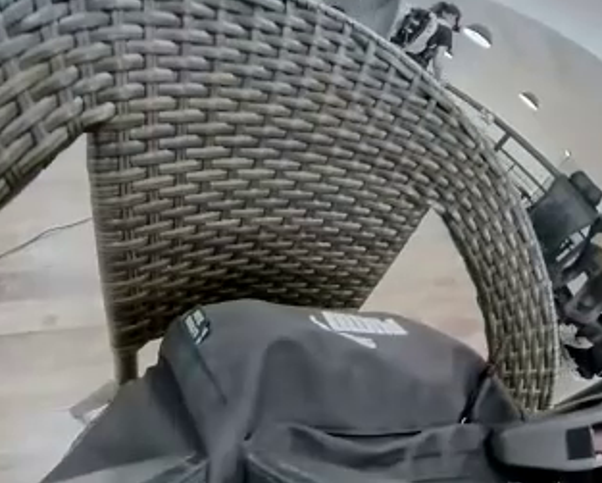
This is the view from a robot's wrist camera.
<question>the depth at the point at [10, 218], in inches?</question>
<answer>Approx. 25.0 inches.</answer>
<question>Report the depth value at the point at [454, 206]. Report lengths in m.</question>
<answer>Approx. 0.275 metres.</answer>
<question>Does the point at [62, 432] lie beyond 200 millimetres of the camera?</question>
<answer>Yes.</answer>
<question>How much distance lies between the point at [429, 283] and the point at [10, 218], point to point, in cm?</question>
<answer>Approx. 183.4 centimetres.</answer>
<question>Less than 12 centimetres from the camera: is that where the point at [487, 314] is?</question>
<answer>No.</answer>
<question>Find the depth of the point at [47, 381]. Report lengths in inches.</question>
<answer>Approx. 16.4 inches.</answer>
